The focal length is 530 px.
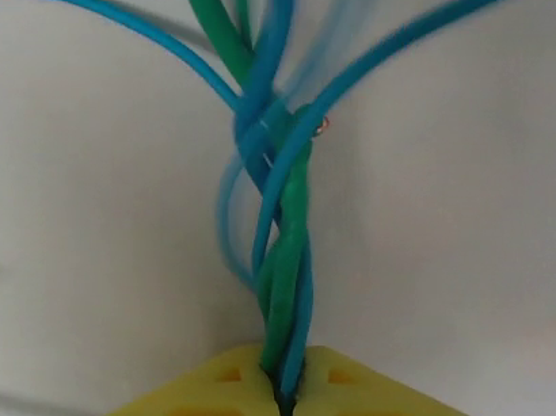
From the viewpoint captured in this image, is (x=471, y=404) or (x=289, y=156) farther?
(x=471, y=404)

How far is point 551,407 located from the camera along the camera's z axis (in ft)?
0.42

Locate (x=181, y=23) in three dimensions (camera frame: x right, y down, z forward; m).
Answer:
(-0.013, -0.024, 0.069)

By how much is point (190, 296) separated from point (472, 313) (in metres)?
0.06

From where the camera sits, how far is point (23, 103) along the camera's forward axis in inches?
2.71

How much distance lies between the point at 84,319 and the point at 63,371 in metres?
0.01

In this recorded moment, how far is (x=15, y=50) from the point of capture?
0.07 m

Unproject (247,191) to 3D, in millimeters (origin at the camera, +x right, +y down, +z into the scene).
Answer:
(-5, -3, 83)

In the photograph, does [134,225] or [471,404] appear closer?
[134,225]

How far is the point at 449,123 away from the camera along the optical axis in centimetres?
8.7

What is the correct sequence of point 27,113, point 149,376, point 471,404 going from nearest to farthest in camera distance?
point 27,113 < point 149,376 < point 471,404

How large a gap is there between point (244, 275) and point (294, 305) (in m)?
0.01

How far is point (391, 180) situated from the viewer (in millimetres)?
89

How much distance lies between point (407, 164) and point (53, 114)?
0.06 m

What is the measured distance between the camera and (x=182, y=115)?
75mm

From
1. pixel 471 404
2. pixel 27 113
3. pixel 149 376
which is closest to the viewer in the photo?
pixel 27 113

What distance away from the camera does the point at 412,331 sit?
0.344 feet

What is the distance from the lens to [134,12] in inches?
2.66

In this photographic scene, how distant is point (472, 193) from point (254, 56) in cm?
4.7

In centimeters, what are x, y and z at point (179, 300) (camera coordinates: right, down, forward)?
(-1.6, 1.5, 8.8)

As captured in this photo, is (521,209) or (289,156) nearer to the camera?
(289,156)

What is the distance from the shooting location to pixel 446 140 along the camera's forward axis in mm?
88
